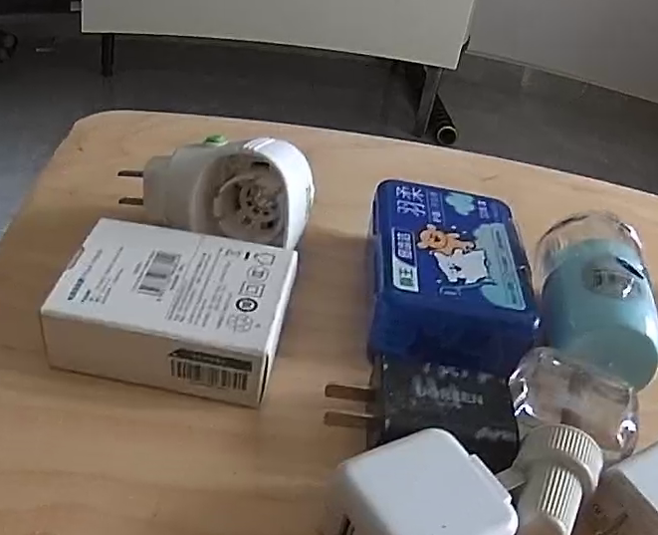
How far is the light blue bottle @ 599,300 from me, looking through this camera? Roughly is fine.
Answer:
10 in.
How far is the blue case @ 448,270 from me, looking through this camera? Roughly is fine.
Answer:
10 in.
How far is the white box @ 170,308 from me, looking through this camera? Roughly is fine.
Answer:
9 in.
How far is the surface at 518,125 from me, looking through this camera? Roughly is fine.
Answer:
59 in.
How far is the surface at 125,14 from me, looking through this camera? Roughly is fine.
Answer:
43 in.
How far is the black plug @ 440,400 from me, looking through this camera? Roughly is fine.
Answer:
9 in.
